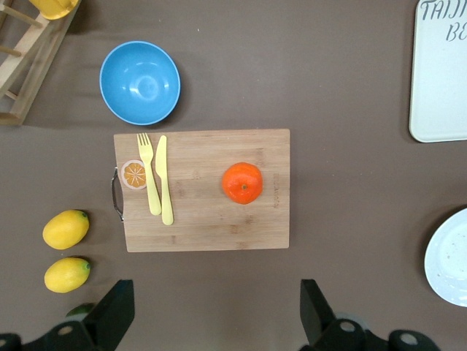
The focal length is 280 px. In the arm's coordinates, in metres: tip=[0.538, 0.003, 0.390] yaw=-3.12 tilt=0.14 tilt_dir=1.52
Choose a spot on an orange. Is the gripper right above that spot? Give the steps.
Orange: pixel (242, 180)
Where the gripper would land: (231, 168)
Offset right in the picture ≈ 0.019 m
Offset up in the picture ≈ -0.017 m
Picture right, in the arm's axes = (cos(yaw), sin(yaw)) = (cos(-3.12), sin(-3.12)) = (-1.000, -0.022)
Picture up, in the arm's axes = (-sin(yaw), cos(yaw)) = (0.022, -1.000)
Move = offset right * picture right + offset up * picture up = 0.019 * (-1.000, -0.022) + (-0.017) * (0.022, -1.000) = (-0.019, 0.017) m
Goal = tip + move = (0.538, 0.003) + (-0.019, 0.017) = (0.519, 0.020) m
Distance to move = sqrt((-0.019)^2 + 0.017^2) = 0.025 m
Lined up (within 0.02 m)? 0.025 >= 0.02, so no
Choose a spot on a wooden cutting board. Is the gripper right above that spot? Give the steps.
Wooden cutting board: pixel (209, 222)
Where the gripper would land: (231, 168)
Offset right in the picture ≈ -0.046 m
Offset up in the picture ≈ -0.114 m
Picture right, in the arm's axes = (cos(yaw), sin(yaw)) = (cos(-3.12), sin(-3.12)) = (-1.000, -0.022)
Picture up, in the arm's axes = (-sin(yaw), cos(yaw)) = (0.022, -1.000)
Move = offset right * picture right + offset up * picture up = -0.046 * (-1.000, -0.022) + (-0.114) * (0.022, -1.000) = (0.043, 0.115) m
Goal = tip + move = (0.538, 0.003) + (0.043, 0.115) = (0.581, 0.118) m
Distance to move = sqrt(0.043^2 + 0.115^2) = 0.123 m
Lined up (within 0.02 m)? 0.123 >= 0.02, so no
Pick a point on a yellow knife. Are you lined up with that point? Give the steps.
Yellow knife: pixel (161, 153)
Where the gripper would land: (231, 168)
Offset right in the picture ≈ -0.131 m
Offset up in the picture ≈ 0.025 m
Picture right, in the arm's axes = (cos(yaw), sin(yaw)) = (cos(-3.12), sin(-3.12)) = (-1.000, -0.022)
Picture up, in the arm's axes = (-sin(yaw), cos(yaw)) = (0.022, -1.000)
Move = offset right * picture right + offset up * picture up = -0.131 * (-1.000, -0.022) + 0.025 * (0.022, -1.000) = (0.132, -0.022) m
Goal = tip + move = (0.538, 0.003) + (0.132, -0.022) = (0.670, -0.019) m
Distance to move = sqrt(0.132^2 + (-0.022)^2) = 0.134 m
Lined up (within 0.02 m)? 0.134 >= 0.02, so no
